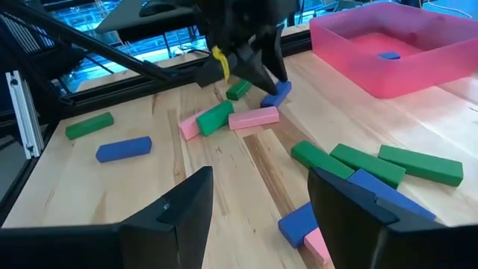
Vertical direction in the photo, the green block at pixel 437,169 to the pink block at pixel 263,116: up.
As viewed by the camera, the gripper fingers sit, relative to the blue block at pixel 131,148, on the right.
From the camera's view, the hand is located, with respect to the green block at pixel 437,169, on the left.
